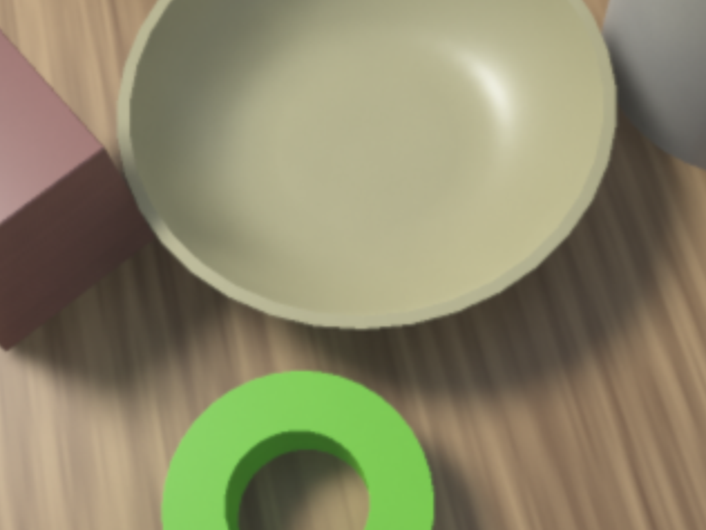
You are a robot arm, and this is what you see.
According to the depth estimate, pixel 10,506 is 24.2 centimetres from the camera.
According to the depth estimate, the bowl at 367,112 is 27.5 centimetres from the camera.
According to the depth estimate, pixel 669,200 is 26.4 centimetres from the camera.
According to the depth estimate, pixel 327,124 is 27.4 centimetres from the camera.
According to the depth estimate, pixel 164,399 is 25.0 centimetres from the camera.
